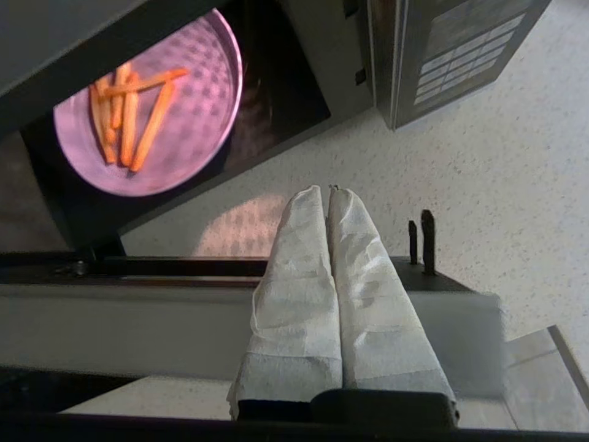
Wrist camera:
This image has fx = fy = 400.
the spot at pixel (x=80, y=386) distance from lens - 44 cm
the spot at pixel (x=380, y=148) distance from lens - 41 cm
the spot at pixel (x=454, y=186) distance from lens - 39 cm
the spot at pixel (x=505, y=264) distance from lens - 38 cm
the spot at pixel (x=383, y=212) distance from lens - 41 cm
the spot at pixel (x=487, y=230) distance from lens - 38 cm
